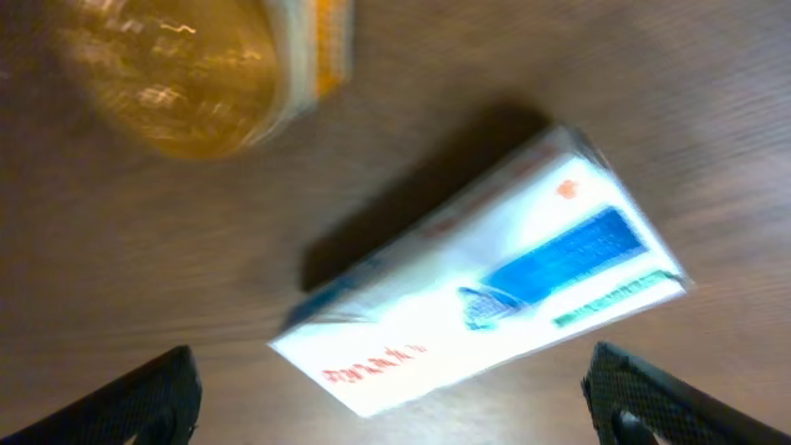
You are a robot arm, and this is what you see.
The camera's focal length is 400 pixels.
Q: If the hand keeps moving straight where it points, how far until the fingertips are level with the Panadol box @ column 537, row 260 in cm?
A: 1.7cm
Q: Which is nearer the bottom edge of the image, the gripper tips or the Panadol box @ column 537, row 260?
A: The gripper tips
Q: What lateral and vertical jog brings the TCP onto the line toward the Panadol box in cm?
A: Right: 3.6cm, up: 1.9cm
